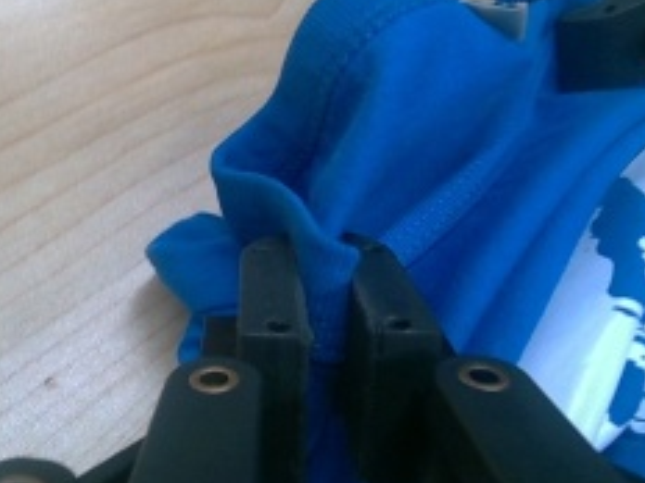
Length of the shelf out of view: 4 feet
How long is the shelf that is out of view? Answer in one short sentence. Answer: The shelf is 4 feet long.
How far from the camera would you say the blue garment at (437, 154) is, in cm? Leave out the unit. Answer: 11.7
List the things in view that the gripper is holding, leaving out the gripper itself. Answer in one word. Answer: Fabric
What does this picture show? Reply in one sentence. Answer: Black gripper fingers are pinching a piece of blue fabric over a light wood-grain surface.
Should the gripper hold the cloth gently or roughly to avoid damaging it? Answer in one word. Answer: Gently
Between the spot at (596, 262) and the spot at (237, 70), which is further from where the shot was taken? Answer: spot at (237, 70)
